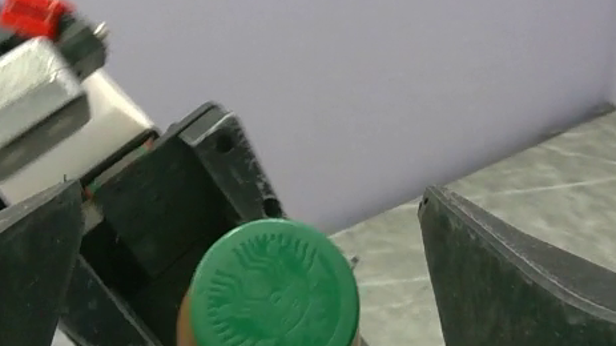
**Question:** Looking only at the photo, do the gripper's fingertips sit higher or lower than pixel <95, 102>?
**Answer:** lower

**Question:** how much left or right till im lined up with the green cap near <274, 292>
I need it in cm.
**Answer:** right by 0.7 centimetres

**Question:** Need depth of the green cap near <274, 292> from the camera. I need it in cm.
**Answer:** 12.8 centimetres

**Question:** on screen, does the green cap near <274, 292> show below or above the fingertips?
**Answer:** below

